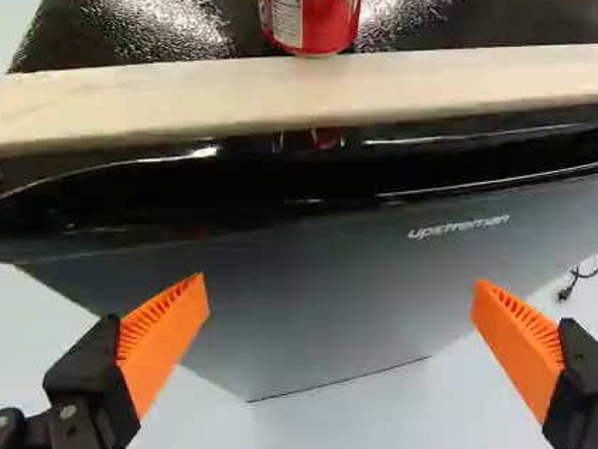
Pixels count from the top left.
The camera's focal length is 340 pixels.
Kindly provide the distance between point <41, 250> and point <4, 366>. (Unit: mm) roughly 931 millimeters
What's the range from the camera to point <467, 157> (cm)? roughly 17.4 centimeters
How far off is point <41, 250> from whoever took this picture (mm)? roughly 168 millimeters
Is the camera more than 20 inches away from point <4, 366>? yes
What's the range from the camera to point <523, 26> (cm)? roughly 22.7 centimeters
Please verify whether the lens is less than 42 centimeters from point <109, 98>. yes
